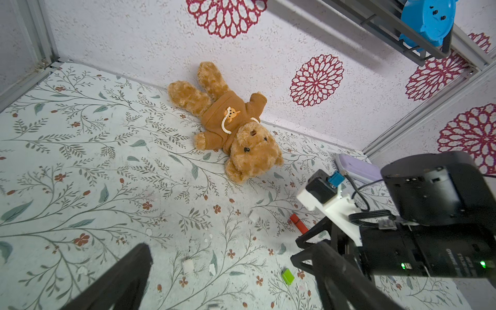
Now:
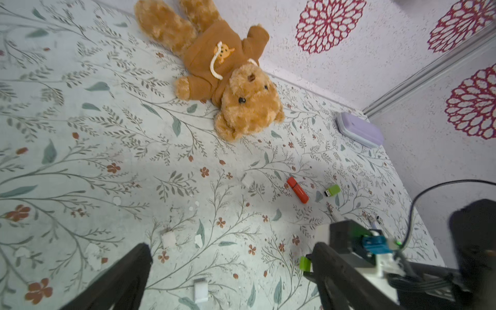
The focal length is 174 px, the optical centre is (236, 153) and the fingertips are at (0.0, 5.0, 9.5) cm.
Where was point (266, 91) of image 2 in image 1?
[266, 142]
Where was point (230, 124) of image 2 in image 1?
[238, 168]
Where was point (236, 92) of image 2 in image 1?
[242, 144]
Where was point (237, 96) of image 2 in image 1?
[242, 147]
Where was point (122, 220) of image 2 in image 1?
[152, 248]
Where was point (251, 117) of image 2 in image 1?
[254, 162]
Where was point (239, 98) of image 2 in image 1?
[244, 147]
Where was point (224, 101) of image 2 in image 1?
[233, 150]
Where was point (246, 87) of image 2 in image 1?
[249, 140]
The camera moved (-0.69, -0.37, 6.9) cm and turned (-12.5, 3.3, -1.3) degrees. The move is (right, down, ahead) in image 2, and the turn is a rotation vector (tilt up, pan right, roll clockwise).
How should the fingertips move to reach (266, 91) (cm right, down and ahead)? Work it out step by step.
Match in image 1: (266, 142)
Lens distortion: small, but non-square pixels can throw off triangulation
Depth ~ 30.0 cm
Right of the camera ~ 5.3 cm
Down from the camera ~ -10.1 cm
Offset = (right, down, depth) - fingertips = (5.3, -10.1, 30.0) - (0.0, 5.0, 9.5) = (5.3, -15.1, 20.5) cm
Would closing now pinch that exact spot? no
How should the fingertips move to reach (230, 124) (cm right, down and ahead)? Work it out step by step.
Match in image 1: (238, 168)
Lens distortion: small
Corrected for the turn = (238, 168) rotated by (12.5, -3.3, 1.3) degrees = (228, 130)
Disparity in y = 130 - 124 = 6 px, too small to triangulate
Depth ~ 32.8 cm
Right of the camera ~ -1.0 cm
Down from the camera ~ -5.2 cm
Offset = (right, down, depth) - fingertips = (-1.0, -5.2, 32.8) - (0.0, 5.0, 9.5) = (-1.0, -10.2, 23.3) cm
Would closing now pinch that exact spot? no
